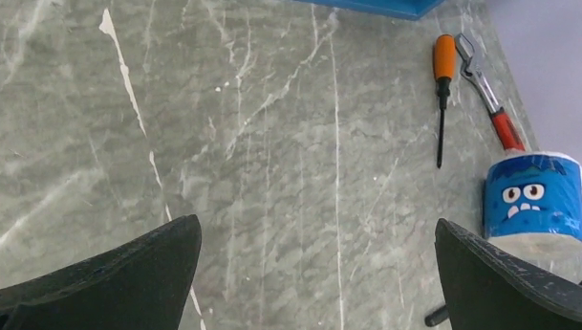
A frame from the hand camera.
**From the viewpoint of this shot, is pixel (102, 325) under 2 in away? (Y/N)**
N

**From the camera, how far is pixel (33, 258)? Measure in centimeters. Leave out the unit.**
25.9

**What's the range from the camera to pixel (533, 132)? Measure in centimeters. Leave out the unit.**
65.5

